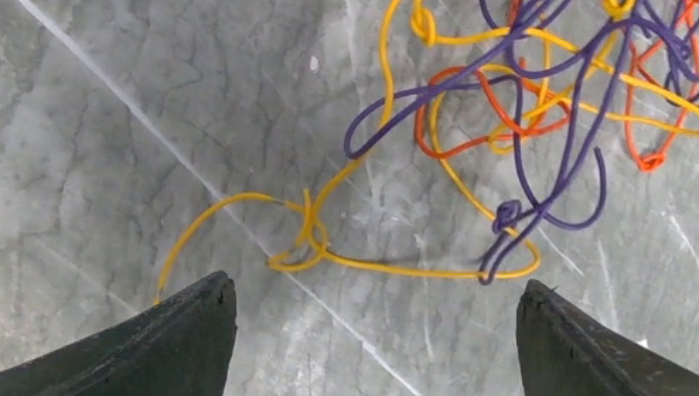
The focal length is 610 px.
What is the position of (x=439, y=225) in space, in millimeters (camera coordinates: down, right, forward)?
(10, 32, 211)

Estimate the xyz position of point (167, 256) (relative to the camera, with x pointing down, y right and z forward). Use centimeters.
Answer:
(1.7, -5.2, 18.2)

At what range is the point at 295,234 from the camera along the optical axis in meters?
0.194

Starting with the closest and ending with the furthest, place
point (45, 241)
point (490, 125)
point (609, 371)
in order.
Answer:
point (609, 371)
point (45, 241)
point (490, 125)

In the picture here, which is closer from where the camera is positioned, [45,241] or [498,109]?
[45,241]

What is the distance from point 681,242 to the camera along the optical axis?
25.2 cm

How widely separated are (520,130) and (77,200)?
14.3 centimetres

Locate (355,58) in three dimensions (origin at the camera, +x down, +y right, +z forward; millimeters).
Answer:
(-44, 2, 195)

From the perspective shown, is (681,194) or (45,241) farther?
(681,194)

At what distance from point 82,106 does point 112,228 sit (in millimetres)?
34

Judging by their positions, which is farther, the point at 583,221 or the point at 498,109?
the point at 583,221

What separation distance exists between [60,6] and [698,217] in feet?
0.822

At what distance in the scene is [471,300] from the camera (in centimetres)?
21.9

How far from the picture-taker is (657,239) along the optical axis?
0.247 metres

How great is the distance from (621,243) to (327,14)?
14.8cm

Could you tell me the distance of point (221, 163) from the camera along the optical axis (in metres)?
0.185

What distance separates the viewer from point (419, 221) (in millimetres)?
209

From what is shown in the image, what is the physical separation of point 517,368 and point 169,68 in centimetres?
16.2

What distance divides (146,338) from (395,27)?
13.3cm

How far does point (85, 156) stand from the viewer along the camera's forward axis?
6.80 inches

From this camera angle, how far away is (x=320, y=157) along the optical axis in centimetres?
19.5

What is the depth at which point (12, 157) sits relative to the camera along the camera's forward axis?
6.57 inches

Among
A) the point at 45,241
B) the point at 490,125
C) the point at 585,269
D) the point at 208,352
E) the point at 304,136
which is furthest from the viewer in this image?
the point at 585,269
